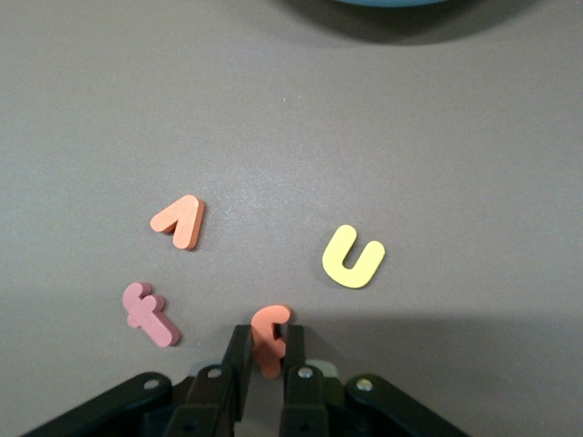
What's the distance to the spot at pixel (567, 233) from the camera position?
15.4 centimeters

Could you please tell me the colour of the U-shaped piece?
Yellow

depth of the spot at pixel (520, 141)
16.2 centimeters

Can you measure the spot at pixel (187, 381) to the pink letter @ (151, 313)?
5.2 centimeters

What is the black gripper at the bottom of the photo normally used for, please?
It is normally used for grasping and holding objects.

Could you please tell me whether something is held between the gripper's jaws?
Yes, it is.

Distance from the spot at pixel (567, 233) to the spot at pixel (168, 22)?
22.5 centimeters

